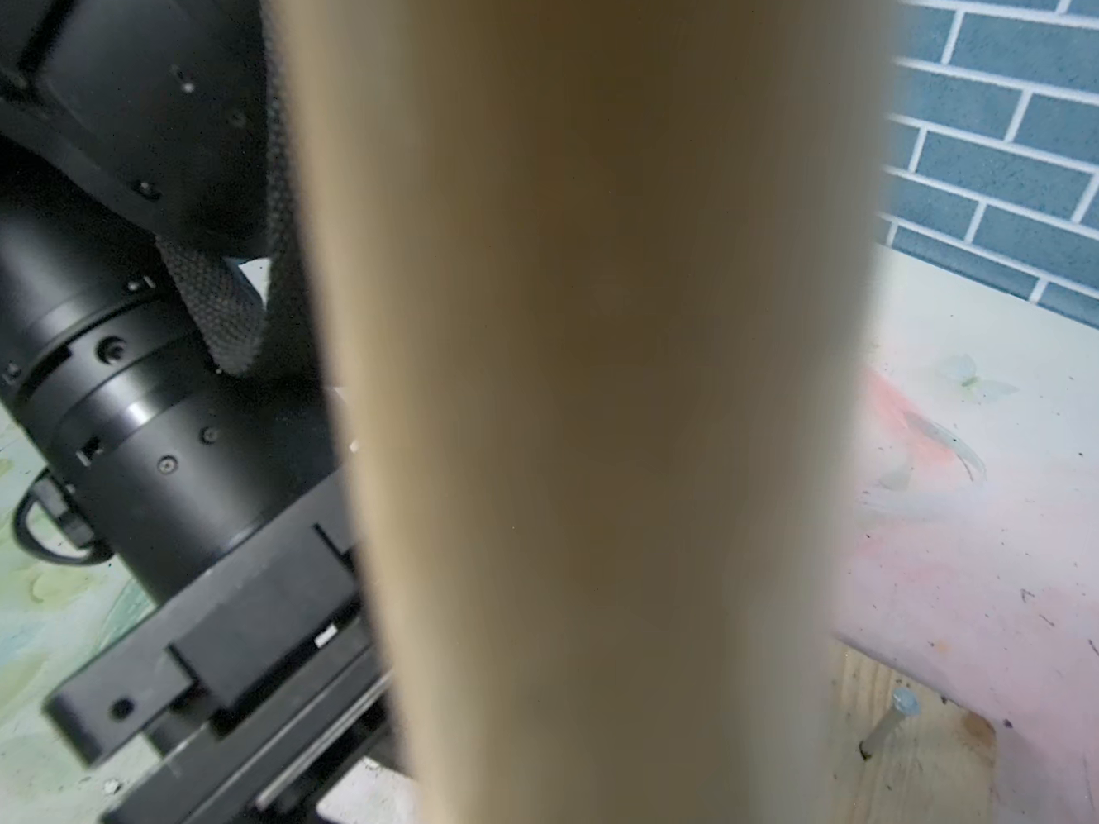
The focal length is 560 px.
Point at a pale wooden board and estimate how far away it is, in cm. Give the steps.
Pixel: (923, 783)
Opposite edges: (832, 736), (994, 739)
Size in the image = sqrt((994 - 832)**2 + (739 - 736)**2) = 162 px
Actual size ~ 5.7 cm
Distance from the camera = focal length * actual size / size in the image = 560 * 5.7 / 162 = 19.7 cm
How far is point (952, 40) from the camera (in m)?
0.436
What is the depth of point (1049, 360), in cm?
39.1
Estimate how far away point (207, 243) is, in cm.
11.5
